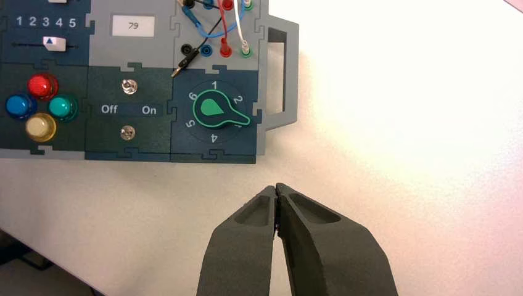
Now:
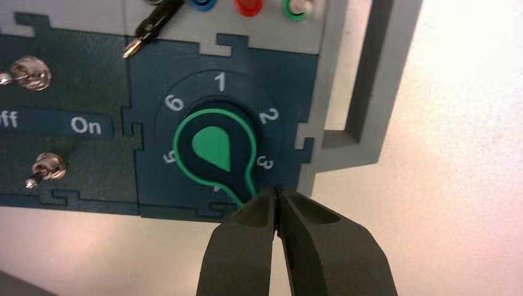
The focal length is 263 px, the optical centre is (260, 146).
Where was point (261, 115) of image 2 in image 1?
[234, 99]
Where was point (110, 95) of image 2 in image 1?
[162, 95]
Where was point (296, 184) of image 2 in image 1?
[256, 137]
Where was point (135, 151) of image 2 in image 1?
[172, 122]
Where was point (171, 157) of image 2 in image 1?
[190, 124]
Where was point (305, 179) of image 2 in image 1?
[260, 133]
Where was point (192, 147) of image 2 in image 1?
[201, 109]
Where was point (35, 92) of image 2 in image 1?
[128, 95]
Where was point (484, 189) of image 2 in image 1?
[396, 166]
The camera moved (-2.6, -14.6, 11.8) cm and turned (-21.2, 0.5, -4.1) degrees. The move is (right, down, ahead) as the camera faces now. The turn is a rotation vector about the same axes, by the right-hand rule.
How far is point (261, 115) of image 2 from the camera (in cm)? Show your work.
Match in image 1: (234, 99)
Lens distortion: small
With the camera's turn undone = (234, 99) rotated by (21.2, -0.5, 4.1) degrees = (235, -16)
Shift in y = -16 - 115 = -131 px
Pixels from centre = -16 - 146 = -162 px
Depth = (focal length * move down - pixels from centre * move ahead) / shift = (263 * (-14.6) - (-162) * 11.8) / (-131) = (-3839.8 - (-1911.6)) / (-131) = -1928.2 / (-131) = 14.7 cm
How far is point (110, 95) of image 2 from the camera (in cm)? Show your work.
Match in image 1: (162, 95)
Lens distortion: small
With the camera's turn undone = (162, 95) rotated by (21.2, -0.5, 4.1) degrees = (151, -29)
Shift in y = -29 - 95 = -124 px
Pixels from centre = -29 - 146 = -175 px
Depth = (focal length * move down - pixels from centre * move ahead) / shift = (263 * (-14.6) - (-175) * 11.8) / (-124) = (-3839.8 - (-2065)) / (-124) = -1774.8 / (-124) = 14.3 cm
